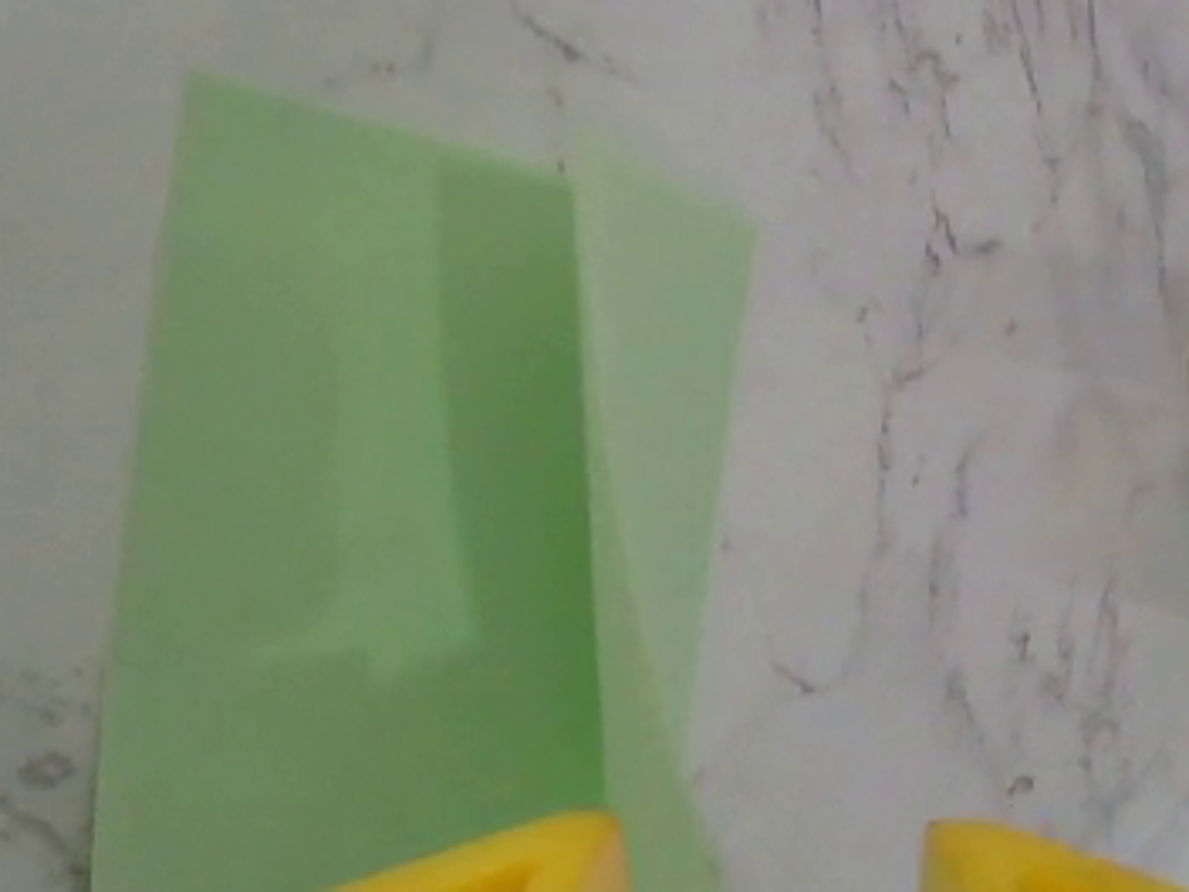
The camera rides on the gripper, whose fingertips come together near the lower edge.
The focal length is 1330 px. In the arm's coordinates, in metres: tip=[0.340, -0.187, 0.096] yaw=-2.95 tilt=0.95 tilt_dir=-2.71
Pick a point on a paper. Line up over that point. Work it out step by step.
Paper: at (363, 549)
Where the gripper would land: (140, 588)
Offset right in the image ~ 0.028 m
Offset up in the image ~ -0.004 m
Image right, in the arm's axes = (cos(yaw), sin(yaw)) = (cos(-2.95), sin(-2.95)) = (-0.982, -0.190)
Image up, in the arm's axes = (-sin(yaw), cos(yaw)) = (0.190, -0.982)
Move = offset right * image right + offset up * image up = 0.028 * (-0.982, -0.190) + (-0.004) * (0.190, -0.982) = (-0.028, -0.001) m
Target = tip + move = (0.340, -0.187) + (-0.028, -0.001) = (0.312, -0.188) m
Distance to move = sqrt((-0.028)**2 + (-0.001)**2) = 0.028 m
Lined up before the move (within 0.02 m)? 0.028 >= 0.02, so no
